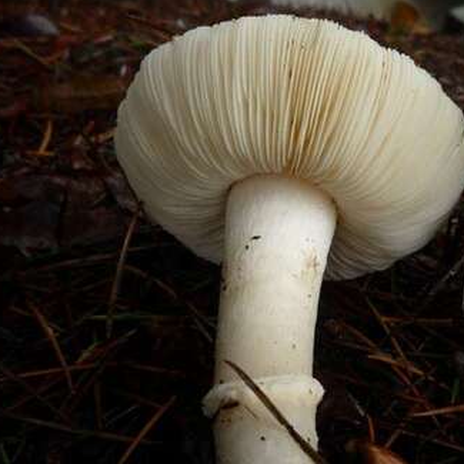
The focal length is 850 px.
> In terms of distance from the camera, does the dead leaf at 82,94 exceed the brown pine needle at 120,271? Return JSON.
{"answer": true}
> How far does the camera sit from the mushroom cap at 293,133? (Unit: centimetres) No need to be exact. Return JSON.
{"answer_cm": 21}
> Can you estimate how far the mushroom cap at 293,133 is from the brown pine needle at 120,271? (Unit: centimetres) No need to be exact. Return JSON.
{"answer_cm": 7}
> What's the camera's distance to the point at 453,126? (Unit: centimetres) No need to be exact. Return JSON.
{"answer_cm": 22}
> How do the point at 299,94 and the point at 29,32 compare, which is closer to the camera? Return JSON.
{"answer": "point at 299,94"}
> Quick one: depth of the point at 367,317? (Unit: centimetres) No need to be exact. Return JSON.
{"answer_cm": 27}
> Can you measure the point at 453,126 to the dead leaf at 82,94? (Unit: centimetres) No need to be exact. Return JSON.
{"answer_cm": 19}
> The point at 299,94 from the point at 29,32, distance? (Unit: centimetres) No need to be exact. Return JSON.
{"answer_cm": 28}
